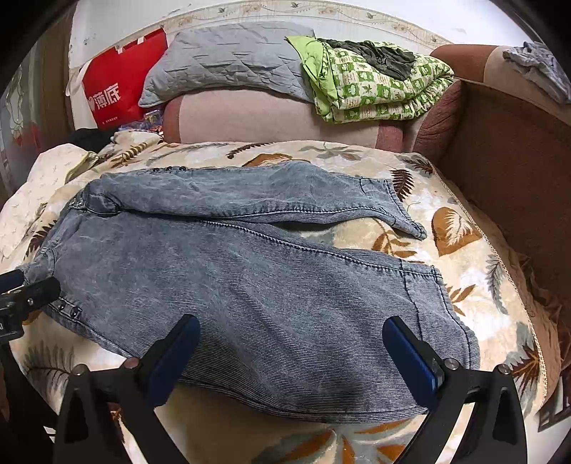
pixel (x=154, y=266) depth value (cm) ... 21.3
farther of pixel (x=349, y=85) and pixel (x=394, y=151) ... pixel (x=394, y=151)
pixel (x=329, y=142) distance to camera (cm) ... 57.4
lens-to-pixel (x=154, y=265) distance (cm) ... 21.3
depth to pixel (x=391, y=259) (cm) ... 22.7
